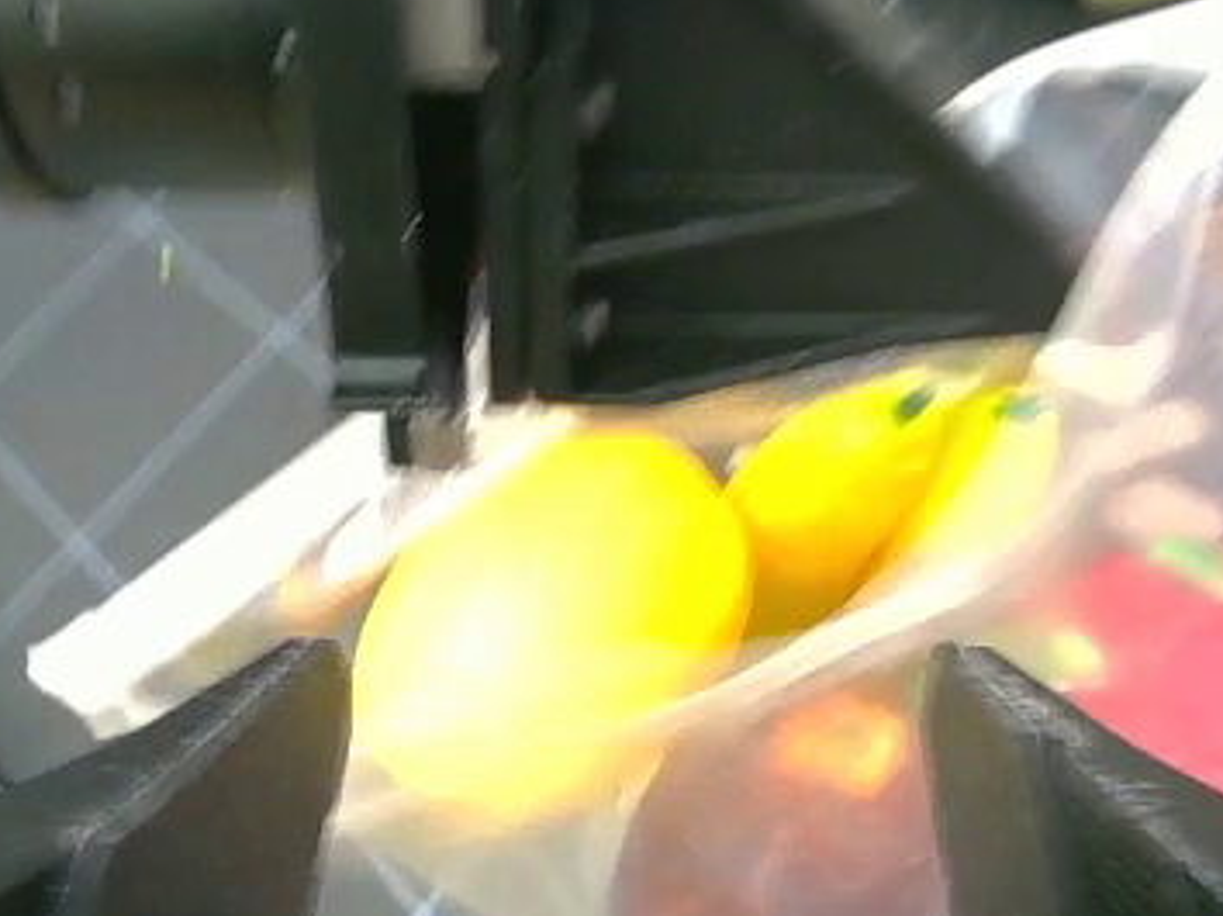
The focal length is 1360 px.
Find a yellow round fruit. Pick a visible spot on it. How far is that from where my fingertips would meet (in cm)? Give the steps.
Where the fingertips would meet: at (629, 687), depth ≈ 14.9 cm
Yellow round fruit: at (837, 475), depth ≈ 26.6 cm
Ahead = object depth - fingertip depth = 26.6 - 14.9 = 11.7 cm
Right of the fingertips ≈ 3.9 cm
Down from the fingertips ≈ -2.7 cm
Straight-line distance = sqrt(ahead^2 + right^2 + down^2) = sqrt(11.7^2 + 3.9^2 + (-2.7)^2) = 12.6 cm
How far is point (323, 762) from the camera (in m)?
0.147
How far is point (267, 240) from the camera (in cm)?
54.3
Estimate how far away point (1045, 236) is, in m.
0.183
